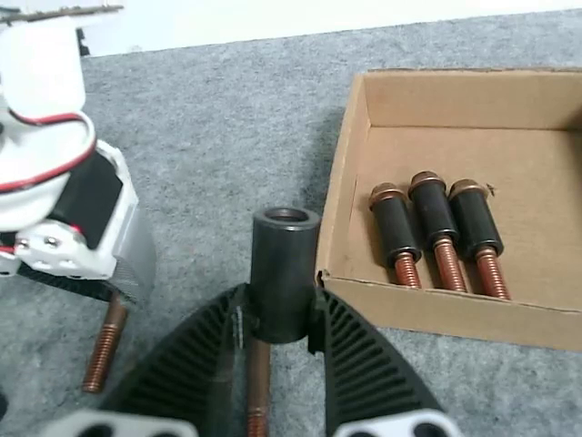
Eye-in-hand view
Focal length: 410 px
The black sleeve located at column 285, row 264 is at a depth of 0.12 m.
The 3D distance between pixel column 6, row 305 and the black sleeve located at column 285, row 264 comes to 0.19 m.
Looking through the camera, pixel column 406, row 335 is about 0.18 m away.
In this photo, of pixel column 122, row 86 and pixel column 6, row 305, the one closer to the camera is pixel column 6, row 305.
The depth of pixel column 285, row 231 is 0.11 m.
